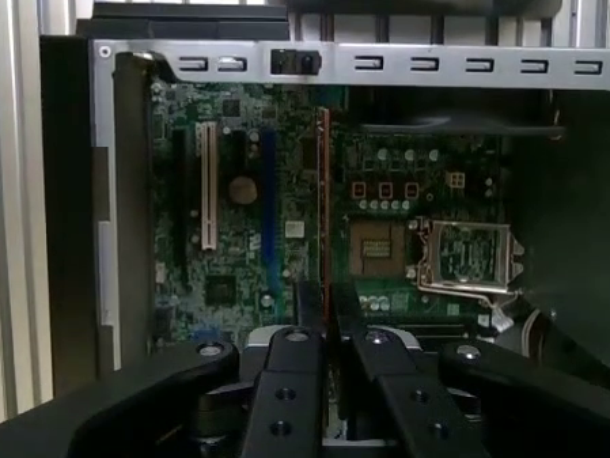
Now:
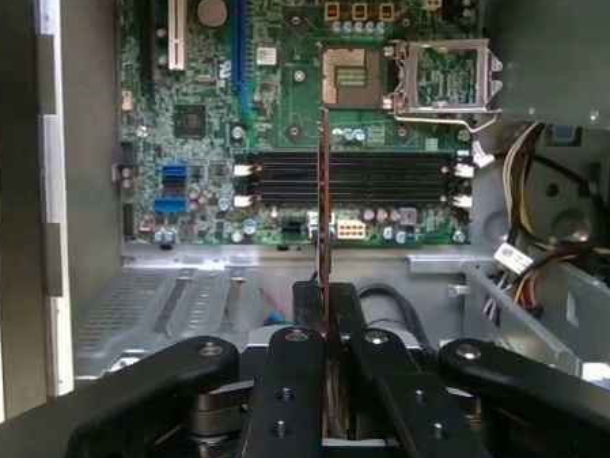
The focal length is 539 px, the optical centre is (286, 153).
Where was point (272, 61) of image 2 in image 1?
[300, 234]
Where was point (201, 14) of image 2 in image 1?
[232, 193]
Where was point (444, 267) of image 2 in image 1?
hidden
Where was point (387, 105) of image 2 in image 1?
[411, 274]
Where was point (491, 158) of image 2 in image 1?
[510, 322]
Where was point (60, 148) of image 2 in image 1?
hidden
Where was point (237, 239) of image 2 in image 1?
hidden
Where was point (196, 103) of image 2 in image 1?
[227, 274]
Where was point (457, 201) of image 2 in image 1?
hidden
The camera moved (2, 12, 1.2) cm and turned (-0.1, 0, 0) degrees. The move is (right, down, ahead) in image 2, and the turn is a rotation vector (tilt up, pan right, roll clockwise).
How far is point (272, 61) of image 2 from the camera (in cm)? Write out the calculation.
In image 1: (300, 234)
Lens distortion: small
With the camera's turn undone = (300, 234) rotated by (0.1, 0, 0) degrees = (300, 233)
Shift in y = 233 - 61 = 172 px
Pixels from centre = 233 - 153 = 80 px
Depth = (focal length × move down - pixels from centre × move ahead) / shift = (539 × 12 - 80 × 1.2) / 172 = (6468 - 96) / 172 = 6372 / 172 = 37.0 cm
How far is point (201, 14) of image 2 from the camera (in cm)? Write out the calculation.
In image 1: (232, 193)
Lens distortion: small
With the camera's turn undone = (232, 193) rotated by (0.1, 0, 0) degrees = (232, 192)
Shift in y = 192 - 14 = 178 px
Pixels from centre = 192 - 153 = 39 px
Depth = (focal length × move down - pixels from centre × move ahead) / shift = (539 × 12 - 39 × 1.2) / 178 = (6468 - 46.8) / 178 = 6421.2 / 178 = 36.1 cm
